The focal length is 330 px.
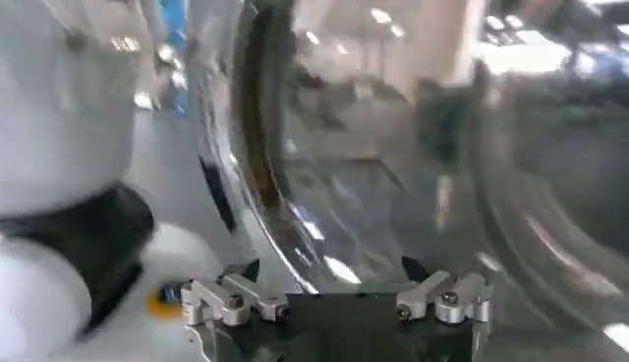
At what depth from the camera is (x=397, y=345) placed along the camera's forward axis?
116 mm

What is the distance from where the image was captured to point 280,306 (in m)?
0.130

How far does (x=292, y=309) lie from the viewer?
0.458 ft

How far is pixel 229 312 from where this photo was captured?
125mm

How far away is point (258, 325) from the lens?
0.421 ft

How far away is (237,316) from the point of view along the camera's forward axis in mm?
125
